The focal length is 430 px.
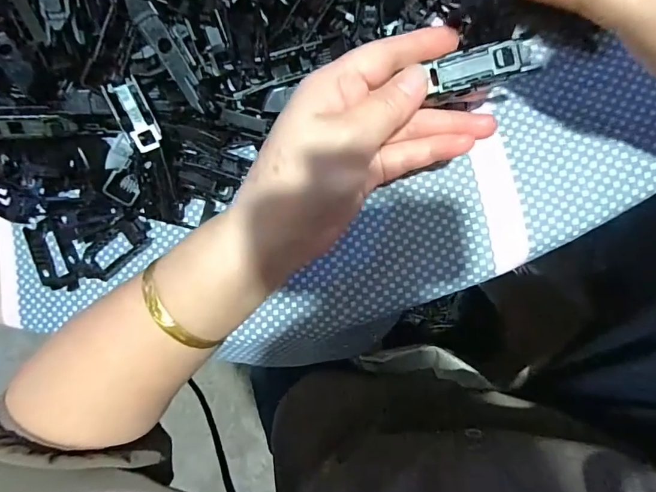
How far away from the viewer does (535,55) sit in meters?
0.23

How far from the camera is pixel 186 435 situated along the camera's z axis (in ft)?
3.53

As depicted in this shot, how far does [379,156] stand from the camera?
213mm

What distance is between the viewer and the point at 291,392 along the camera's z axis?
50.9 cm

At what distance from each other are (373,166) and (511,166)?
83 mm

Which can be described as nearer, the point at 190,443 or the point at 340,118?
the point at 340,118

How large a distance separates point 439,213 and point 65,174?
0.22m

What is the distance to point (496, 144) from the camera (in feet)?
0.78

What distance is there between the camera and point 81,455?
0.766 feet

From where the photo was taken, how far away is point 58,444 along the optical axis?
233mm

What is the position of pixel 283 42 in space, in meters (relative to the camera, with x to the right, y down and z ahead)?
(-0.024, -0.114, 0.237)

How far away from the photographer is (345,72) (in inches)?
7.38

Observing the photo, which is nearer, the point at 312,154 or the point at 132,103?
the point at 312,154

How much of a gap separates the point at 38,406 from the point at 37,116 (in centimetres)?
16.1

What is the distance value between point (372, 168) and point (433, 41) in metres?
0.07

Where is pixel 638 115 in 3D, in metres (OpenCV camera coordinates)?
(0.167, -0.070, 0.224)

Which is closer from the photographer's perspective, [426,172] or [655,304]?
[426,172]

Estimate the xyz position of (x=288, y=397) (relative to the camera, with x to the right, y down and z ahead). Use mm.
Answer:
(-44, 174, 508)

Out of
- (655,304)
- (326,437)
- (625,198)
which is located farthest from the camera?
(326,437)

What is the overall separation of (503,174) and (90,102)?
0.784ft

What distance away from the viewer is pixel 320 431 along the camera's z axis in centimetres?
46.5

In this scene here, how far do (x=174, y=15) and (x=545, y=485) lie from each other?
1.100 ft

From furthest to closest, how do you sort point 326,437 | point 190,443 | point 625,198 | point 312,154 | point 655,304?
point 190,443 > point 326,437 > point 655,304 > point 625,198 > point 312,154
